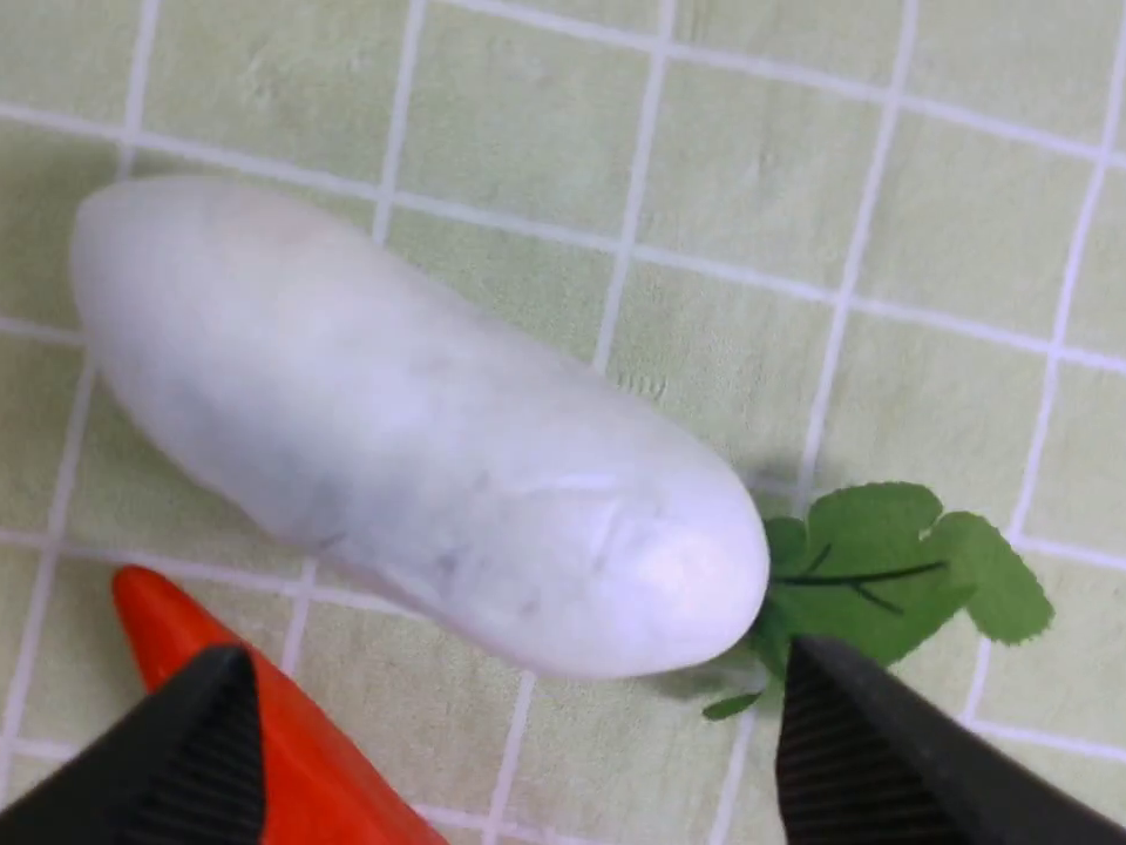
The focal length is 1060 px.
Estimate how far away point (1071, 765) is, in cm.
22.6
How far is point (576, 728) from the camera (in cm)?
21.1
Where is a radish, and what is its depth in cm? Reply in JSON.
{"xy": [415, 444], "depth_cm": 15.9}
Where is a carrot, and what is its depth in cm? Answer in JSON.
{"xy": [332, 802], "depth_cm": 18.4}
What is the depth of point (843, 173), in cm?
20.8
